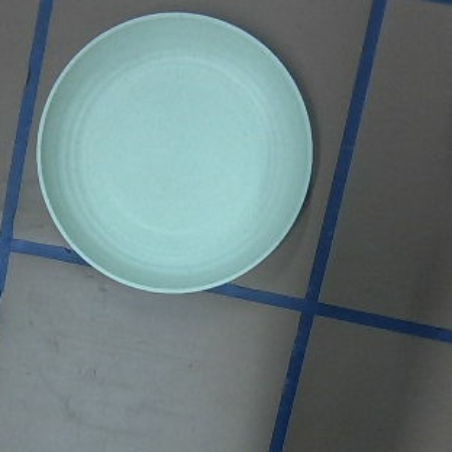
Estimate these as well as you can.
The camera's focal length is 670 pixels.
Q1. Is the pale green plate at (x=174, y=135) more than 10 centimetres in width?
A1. Yes.

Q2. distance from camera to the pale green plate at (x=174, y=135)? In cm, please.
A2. 50.3 centimetres.

